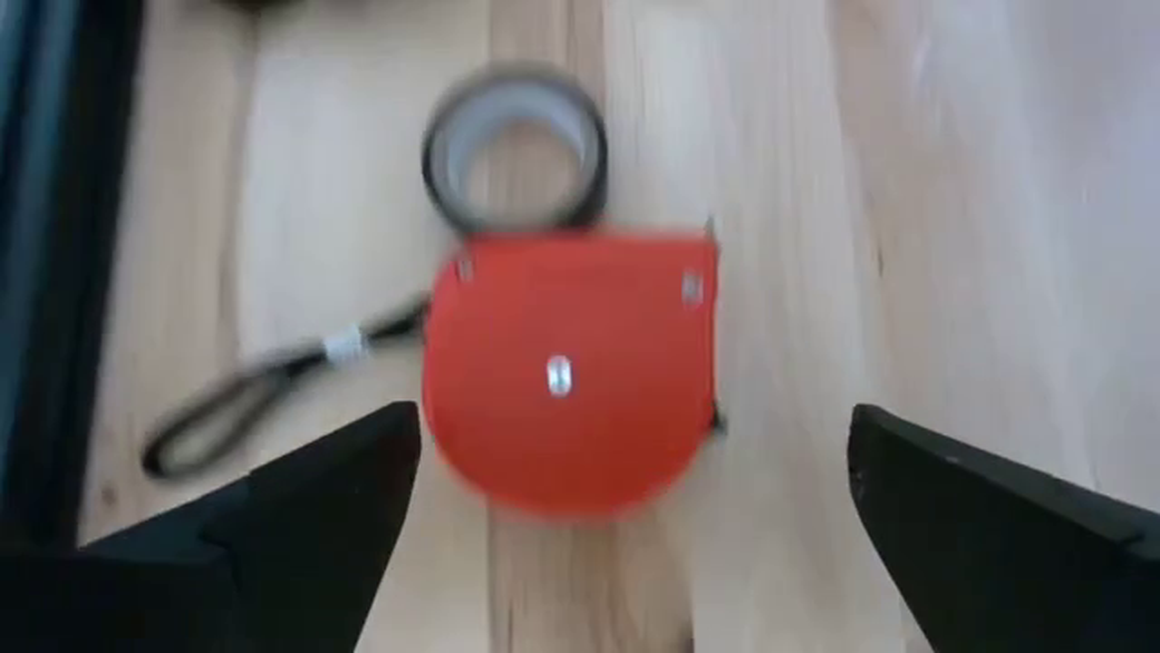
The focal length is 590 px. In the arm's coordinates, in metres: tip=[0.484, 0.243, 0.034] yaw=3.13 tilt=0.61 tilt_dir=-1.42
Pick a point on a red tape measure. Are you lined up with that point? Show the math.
Red tape measure: pixel (566, 370)
Going straight down, the gripper lands at: (639, 435)
Gap right in the image ≈ -0.014 m
Gap up in the image ≈ 0.012 m
Image right, in the arm's axes = (cos(yaw), sin(yaw)) = (cos(3.13), sin(3.13)) = (-1.000, 0.012)
Image up, in the arm's axes = (-sin(yaw), cos(yaw)) = (-0.012, -1.000)
Move = gap right × image right + gap up × image up = -0.014 × (-1.000, 0.012) + 0.012 × (-0.012, -1.000) = (0.014, -0.012) m
New position = tip + move = (0.484, 0.243) + (0.014, -0.012) = (0.498, 0.231) m
Length of the move = √(0.014² + (-0.012)²) = 0.018 m
Lined up (within 0.02 m)? 0.018 < 0.02, so yes
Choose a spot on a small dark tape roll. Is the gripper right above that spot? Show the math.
Small dark tape roll: pixel (517, 164)
Going straight down, the gripper lands at: (639, 435)
Gap right in the image ≈ -0.029 m
Gap up in the image ≈ 0.068 m
Image right, in the arm's axes = (cos(yaw), sin(yaw)) = (cos(3.13), sin(3.13)) = (-1.000, 0.012)
Image up, in the arm's axes = (-sin(yaw), cos(yaw)) = (-0.012, -1.000)
Move = gap right × image right + gap up × image up = -0.029 × (-1.000, 0.012) + 0.068 × (-0.012, -1.000) = (0.028, -0.068) m
New position = tip + move = (0.484, 0.243) + (0.028, -0.068) = (0.512, 0.175) m
Length of the move = √(0.028² + (-0.068)²) = 0.074 m
Lined up (within 0.02 m)? 0.074 ≥ 0.02, so no
